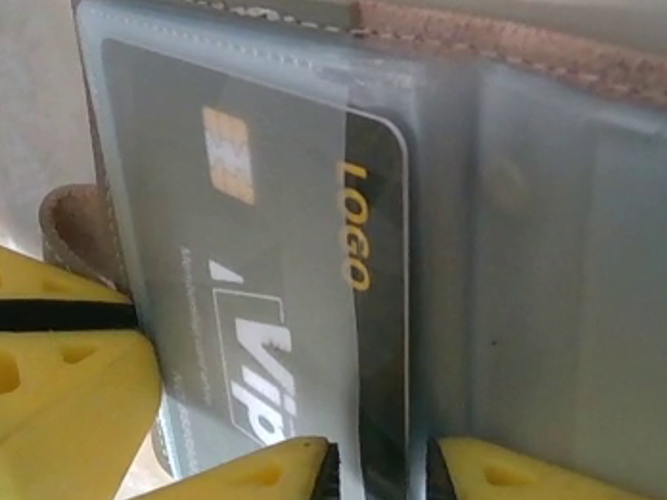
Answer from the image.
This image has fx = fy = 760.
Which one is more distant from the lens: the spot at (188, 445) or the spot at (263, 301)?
the spot at (188, 445)
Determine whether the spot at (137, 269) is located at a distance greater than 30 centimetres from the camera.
no
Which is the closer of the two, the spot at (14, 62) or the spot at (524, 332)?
the spot at (524, 332)
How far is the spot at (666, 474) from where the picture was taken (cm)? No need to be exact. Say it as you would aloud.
seven centimetres
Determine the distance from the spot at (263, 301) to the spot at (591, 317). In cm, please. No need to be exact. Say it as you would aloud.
four centimetres
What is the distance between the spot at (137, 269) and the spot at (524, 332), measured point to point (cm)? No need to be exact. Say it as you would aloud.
seven centimetres
